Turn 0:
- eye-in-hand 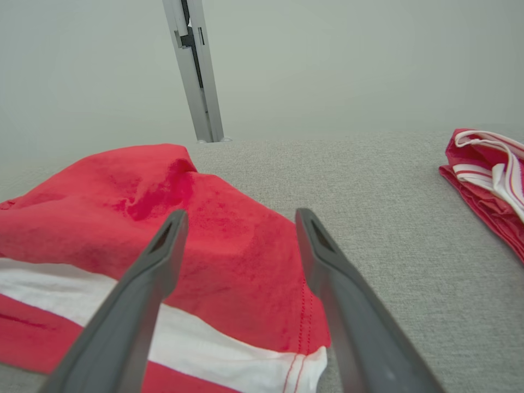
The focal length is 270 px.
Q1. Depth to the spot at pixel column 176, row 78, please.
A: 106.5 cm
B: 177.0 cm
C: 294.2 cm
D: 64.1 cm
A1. D

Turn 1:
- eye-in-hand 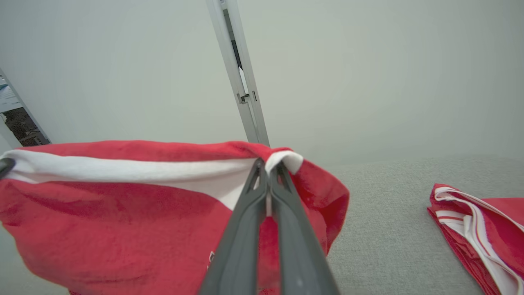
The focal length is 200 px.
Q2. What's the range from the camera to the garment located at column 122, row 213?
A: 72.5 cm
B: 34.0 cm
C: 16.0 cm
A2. C

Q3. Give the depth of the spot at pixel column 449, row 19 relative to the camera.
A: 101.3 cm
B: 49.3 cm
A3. B

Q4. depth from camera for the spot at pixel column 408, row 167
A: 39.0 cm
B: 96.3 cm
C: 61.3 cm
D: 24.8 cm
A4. A

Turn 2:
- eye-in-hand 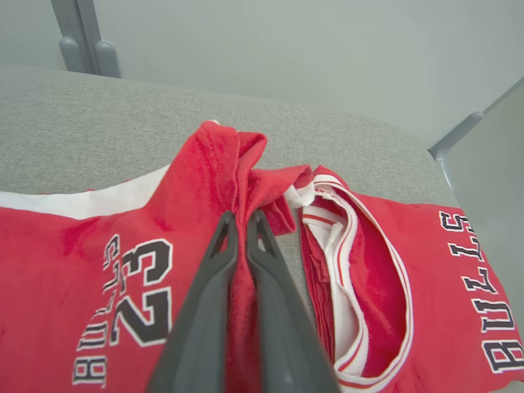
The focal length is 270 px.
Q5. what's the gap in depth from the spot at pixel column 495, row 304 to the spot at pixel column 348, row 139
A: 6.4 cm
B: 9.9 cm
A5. B

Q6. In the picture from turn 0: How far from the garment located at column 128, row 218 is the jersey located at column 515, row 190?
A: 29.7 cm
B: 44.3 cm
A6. A

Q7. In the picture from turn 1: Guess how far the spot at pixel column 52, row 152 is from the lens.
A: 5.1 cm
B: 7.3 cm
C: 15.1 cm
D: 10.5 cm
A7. C

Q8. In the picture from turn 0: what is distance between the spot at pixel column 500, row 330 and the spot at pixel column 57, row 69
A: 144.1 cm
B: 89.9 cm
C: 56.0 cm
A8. B

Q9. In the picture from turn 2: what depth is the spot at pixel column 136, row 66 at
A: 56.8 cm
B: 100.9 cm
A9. A

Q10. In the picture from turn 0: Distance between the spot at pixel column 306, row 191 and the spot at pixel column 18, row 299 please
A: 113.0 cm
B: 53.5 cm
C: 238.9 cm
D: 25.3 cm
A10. D

